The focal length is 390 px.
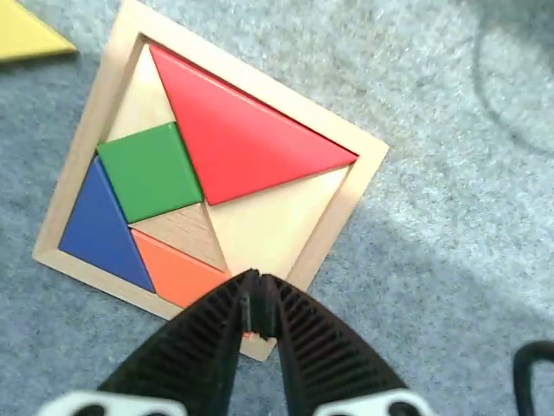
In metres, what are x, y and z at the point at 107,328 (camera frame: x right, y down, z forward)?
(-0.091, 0.061, 0.200)

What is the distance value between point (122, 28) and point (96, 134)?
0.044m

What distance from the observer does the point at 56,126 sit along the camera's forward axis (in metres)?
0.173

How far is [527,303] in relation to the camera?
0.647ft

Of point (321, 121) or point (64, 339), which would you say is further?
point (64, 339)

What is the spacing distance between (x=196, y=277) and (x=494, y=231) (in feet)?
0.470

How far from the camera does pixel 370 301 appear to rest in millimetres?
196

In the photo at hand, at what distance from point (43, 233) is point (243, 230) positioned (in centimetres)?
9.0

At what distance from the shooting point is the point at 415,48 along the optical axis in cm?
16.5

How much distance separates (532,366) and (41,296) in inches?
10.09

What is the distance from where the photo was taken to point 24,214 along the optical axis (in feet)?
0.603

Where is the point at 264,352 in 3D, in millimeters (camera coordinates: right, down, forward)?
(-11, 71, 195)

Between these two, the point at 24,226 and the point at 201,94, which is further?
the point at 24,226

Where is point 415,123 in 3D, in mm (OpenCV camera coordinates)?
(57, -38, 174)

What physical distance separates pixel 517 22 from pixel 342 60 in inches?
2.91

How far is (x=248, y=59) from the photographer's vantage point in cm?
16.6

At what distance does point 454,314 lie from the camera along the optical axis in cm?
19.9

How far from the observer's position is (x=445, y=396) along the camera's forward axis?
0.694 ft

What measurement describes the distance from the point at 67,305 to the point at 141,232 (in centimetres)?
6.1

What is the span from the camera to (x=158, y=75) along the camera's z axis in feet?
0.542

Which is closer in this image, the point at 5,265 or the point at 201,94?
the point at 201,94
